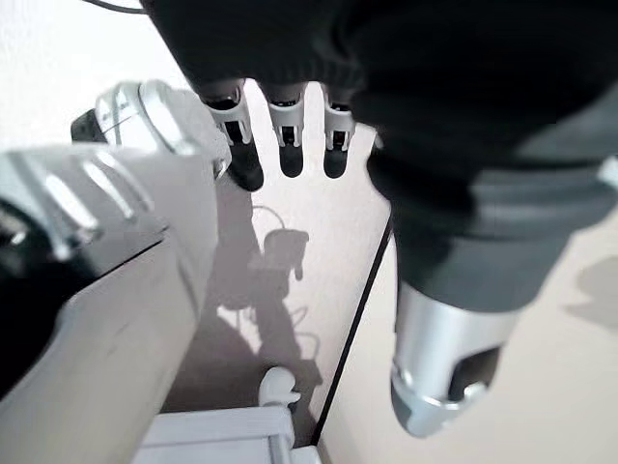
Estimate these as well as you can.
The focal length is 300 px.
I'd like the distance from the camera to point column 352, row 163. 70.2 centimetres
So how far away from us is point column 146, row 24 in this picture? 53.5 centimetres
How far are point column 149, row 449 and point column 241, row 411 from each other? 20.9 centimetres
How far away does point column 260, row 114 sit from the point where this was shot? 62.8 centimetres
